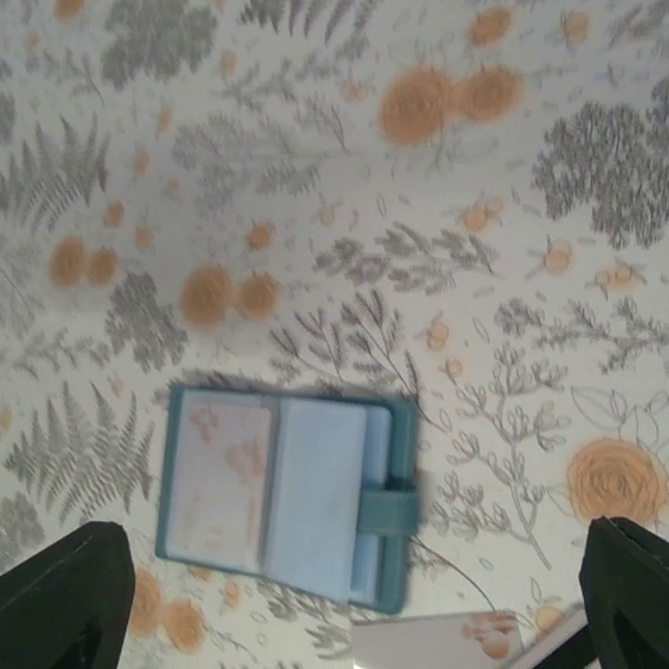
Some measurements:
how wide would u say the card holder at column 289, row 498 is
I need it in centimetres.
About 9.8 centimeters.

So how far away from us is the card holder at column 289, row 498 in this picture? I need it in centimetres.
31.6 centimeters.

